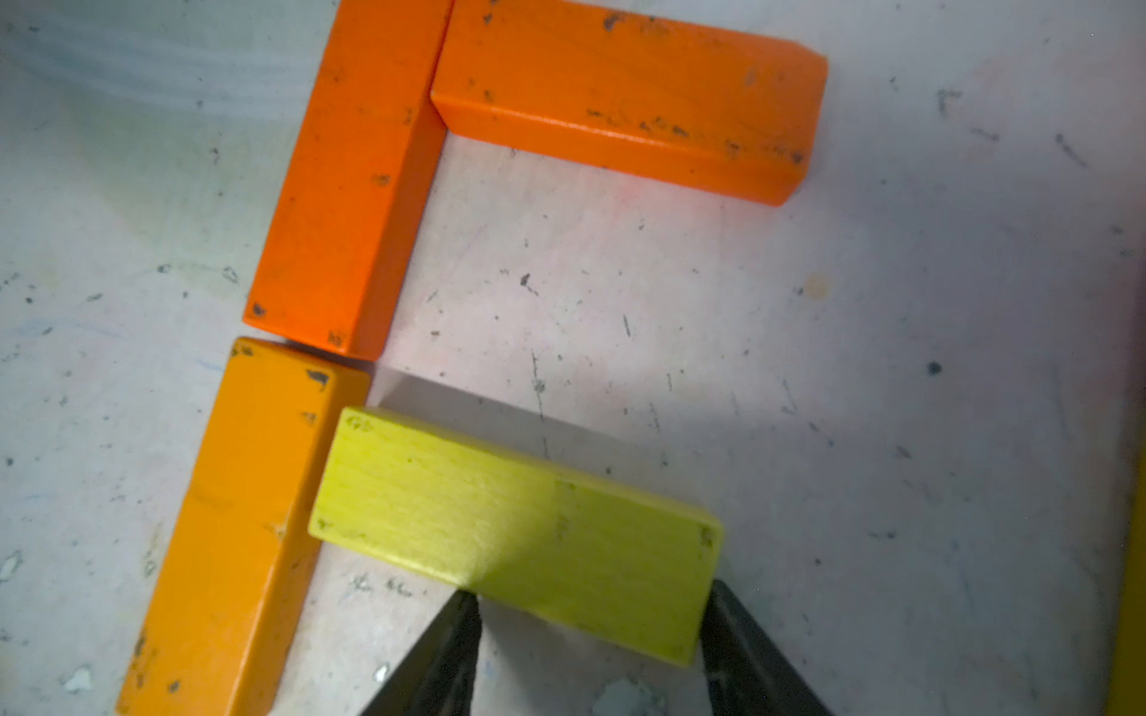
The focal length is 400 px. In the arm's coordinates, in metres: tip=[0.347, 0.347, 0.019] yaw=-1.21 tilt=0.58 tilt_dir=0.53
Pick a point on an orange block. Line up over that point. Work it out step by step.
Orange block: at (224, 610)
Going straight down, the gripper lands at: (580, 600)
Gap right in the image ≈ -0.082 m
Gap up in the image ≈ -0.002 m
Image right, in the arm's axes = (cos(yaw), sin(yaw)) = (cos(-1.21), sin(-1.21)) = (0.353, -0.936)
Image up, in the arm's axes = (-sin(yaw), cos(yaw)) = (0.936, 0.353)
Move = gap right * image right + gap up * image up = -0.082 * (0.353, -0.936) + (-0.002) * (0.936, 0.353) = (-0.031, 0.076) m
Target = tip + move = (0.347, 0.347) + (-0.031, 0.076) = (0.316, 0.423) m
Length of the move = sqrt((-0.031)^2 + 0.076^2) = 0.082 m
Lined up already (within 0.02 m)? 0.082 >= 0.02, so no
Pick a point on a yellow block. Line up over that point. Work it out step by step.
Yellow block: at (591, 553)
Going straight down, the gripper lands at: (580, 600)
Gap right in the image ≈ 0.003 m
Gap up in the image ≈ 0.013 m
Image right, in the arm's axes = (cos(yaw), sin(yaw)) = (cos(-1.21), sin(-1.21)) = (0.353, -0.936)
Image up, in the arm's axes = (-sin(yaw), cos(yaw)) = (0.936, 0.353)
Move = gap right * image right + gap up * image up = 0.003 * (0.353, -0.936) + 0.013 * (0.936, 0.353) = (0.013, 0.002) m
Target = tip + move = (0.347, 0.347) + (0.013, 0.002) = (0.360, 0.349) m
Length of the move = sqrt(0.013^2 + 0.002^2) = 0.013 m
Lined up already (within 0.02 m)? 0.013 < 0.02, so yes
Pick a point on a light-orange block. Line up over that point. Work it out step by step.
Light-orange block: at (372, 135)
Going straight down, the gripper lands at: (580, 600)
Gap right in the image ≈ -0.050 m
Gap up in the image ≈ 0.102 m
Image right, in the arm's axes = (cos(yaw), sin(yaw)) = (cos(-1.21), sin(-1.21)) = (0.353, -0.936)
Image up, in the arm's axes = (-sin(yaw), cos(yaw)) = (0.936, 0.353)
Move = gap right * image right + gap up * image up = -0.050 * (0.353, -0.936) + 0.102 * (0.936, 0.353) = (0.078, 0.083) m
Target = tip + move = (0.347, 0.347) + (0.078, 0.083) = (0.425, 0.430) m
Length of the move = sqrt(0.078^2 + 0.083^2) = 0.114 m
Lined up already (within 0.02 m)? 0.114 >= 0.02, so no
